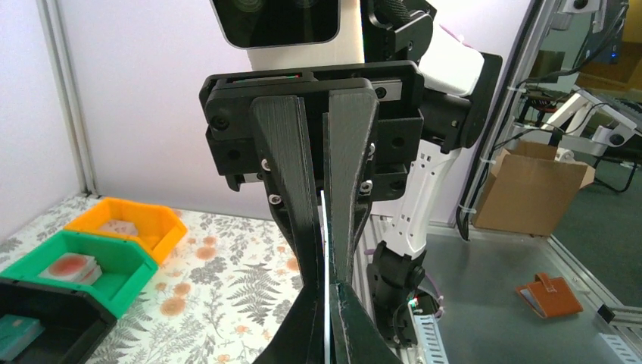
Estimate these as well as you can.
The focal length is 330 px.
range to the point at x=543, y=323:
25.6 inches.
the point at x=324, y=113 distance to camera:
5.4 inches.
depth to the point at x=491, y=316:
25.6 inches.
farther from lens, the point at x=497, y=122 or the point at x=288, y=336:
The point at x=497, y=122.
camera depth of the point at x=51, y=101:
28.7 inches.
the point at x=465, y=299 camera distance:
26.8 inches.
